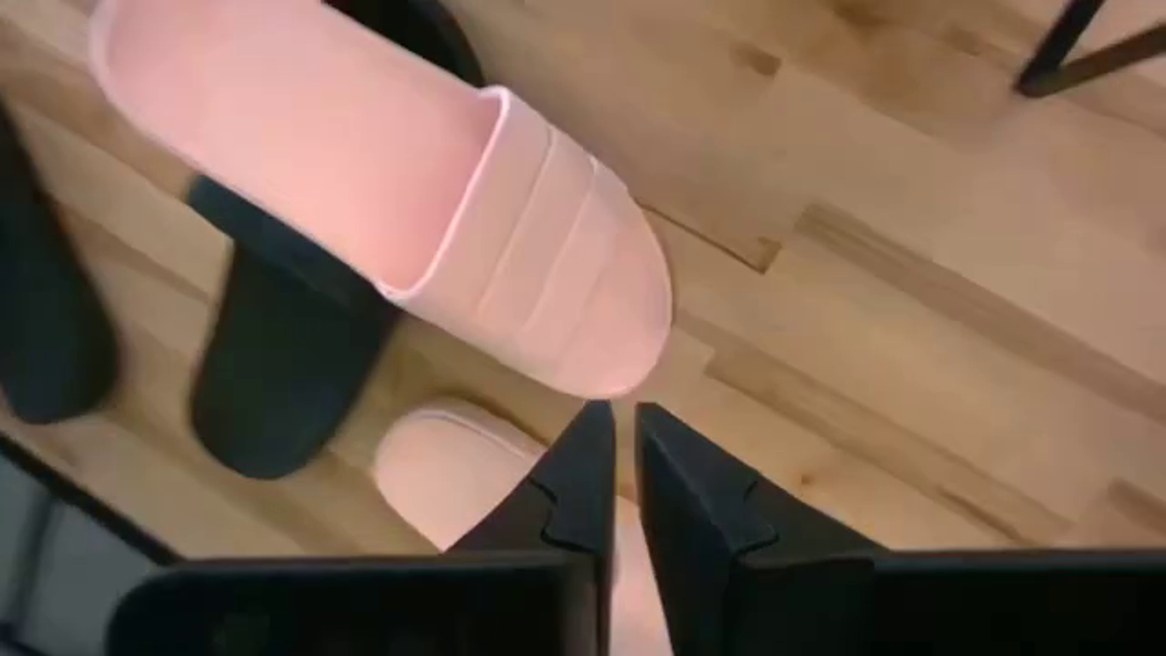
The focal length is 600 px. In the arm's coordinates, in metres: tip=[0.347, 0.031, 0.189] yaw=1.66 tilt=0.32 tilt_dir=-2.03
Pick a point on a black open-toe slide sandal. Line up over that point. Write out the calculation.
Black open-toe slide sandal: at (305, 316)
Going straight down, the gripper lands at: (710, 290)
Error right in the picture ≈ -0.218 m
Error up in the picture ≈ -0.019 m
Picture right, in the arm's axes = (cos(yaw), sin(yaw)) = (cos(1.66), sin(1.66)) = (-0.089, 0.996)
Picture up, in the arm's axes = (-sin(yaw), cos(yaw)) = (-0.996, -0.089)
Move = error right · picture right + error up · picture up = -0.218 · (-0.089, 0.996) + (-0.019) · (-0.996, -0.089) = (0.038, -0.215) m
Goal = tip + move = (0.347, 0.031) + (0.038, -0.215) = (0.385, -0.184) m
Distance to move = √(0.038² + (-0.215)²) = 0.218 m
Lined up before the move (within 0.02 m)? 0.218 ≥ 0.02, so no
